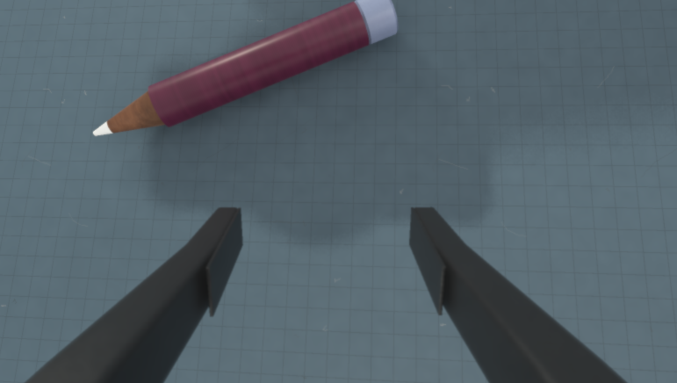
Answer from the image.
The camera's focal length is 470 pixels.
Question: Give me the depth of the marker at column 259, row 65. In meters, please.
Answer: 0.185 m

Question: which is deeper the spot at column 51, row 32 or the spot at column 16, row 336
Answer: the spot at column 51, row 32

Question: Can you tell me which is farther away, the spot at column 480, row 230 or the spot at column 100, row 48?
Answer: the spot at column 100, row 48

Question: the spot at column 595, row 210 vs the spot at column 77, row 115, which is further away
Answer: the spot at column 77, row 115

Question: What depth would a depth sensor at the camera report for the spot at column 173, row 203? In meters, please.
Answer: 0.194 m

